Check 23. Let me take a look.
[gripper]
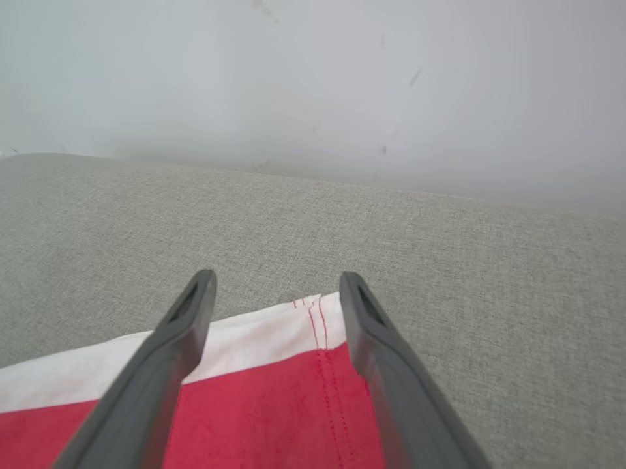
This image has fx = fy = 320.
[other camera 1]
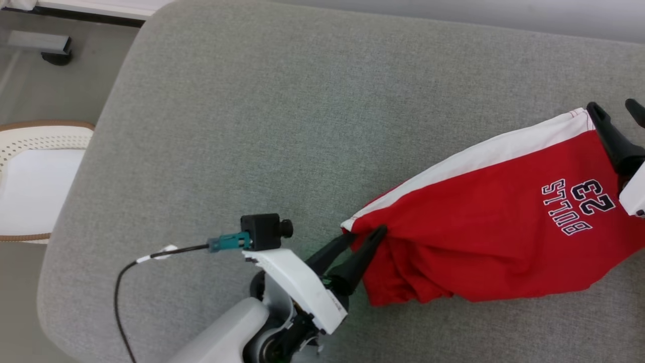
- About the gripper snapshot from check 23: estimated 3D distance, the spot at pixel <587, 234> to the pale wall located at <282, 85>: 31 cm
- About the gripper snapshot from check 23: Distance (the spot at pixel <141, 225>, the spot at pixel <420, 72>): 30 cm
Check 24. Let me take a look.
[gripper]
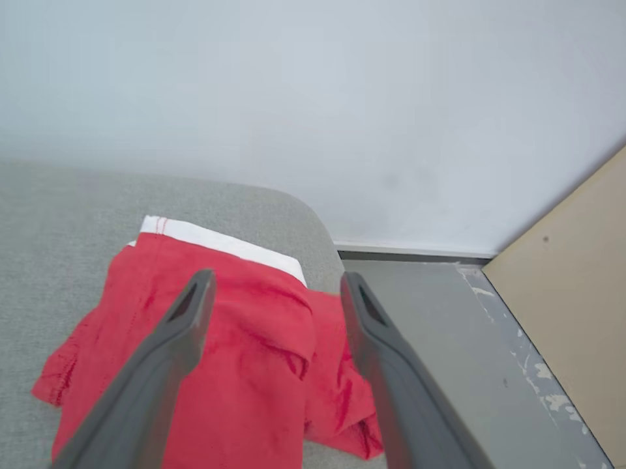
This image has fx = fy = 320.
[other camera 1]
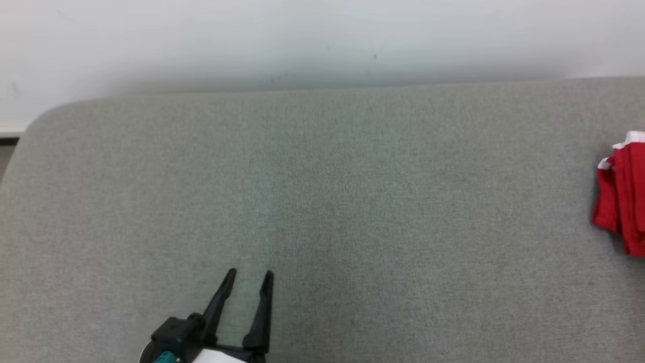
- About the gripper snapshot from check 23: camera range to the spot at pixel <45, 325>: 20 cm
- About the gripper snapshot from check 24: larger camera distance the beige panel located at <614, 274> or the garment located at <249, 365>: the beige panel
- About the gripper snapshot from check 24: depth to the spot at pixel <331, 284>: 37 cm
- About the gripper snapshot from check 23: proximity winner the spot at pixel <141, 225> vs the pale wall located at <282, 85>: the spot at pixel <141, 225>
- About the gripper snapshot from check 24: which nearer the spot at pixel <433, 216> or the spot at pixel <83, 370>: the spot at pixel <83, 370>
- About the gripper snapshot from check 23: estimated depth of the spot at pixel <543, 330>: 17 cm
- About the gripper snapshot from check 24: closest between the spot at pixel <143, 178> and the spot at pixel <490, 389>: the spot at pixel <143, 178>
